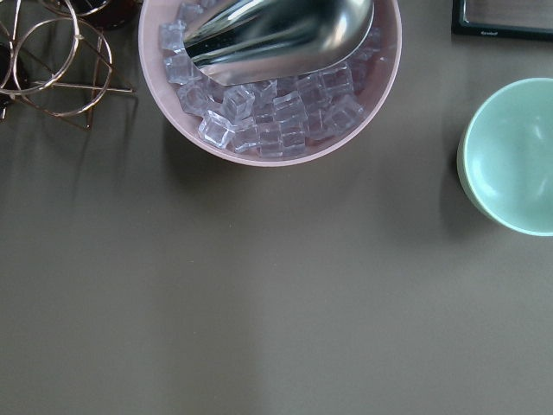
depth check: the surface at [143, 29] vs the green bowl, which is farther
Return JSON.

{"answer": "green bowl"}

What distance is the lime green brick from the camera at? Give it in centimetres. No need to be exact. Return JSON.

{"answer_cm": null}

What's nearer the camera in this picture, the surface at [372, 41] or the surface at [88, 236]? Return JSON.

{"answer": "surface at [372, 41]"}

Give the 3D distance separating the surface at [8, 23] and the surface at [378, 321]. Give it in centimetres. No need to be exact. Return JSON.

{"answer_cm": 48}

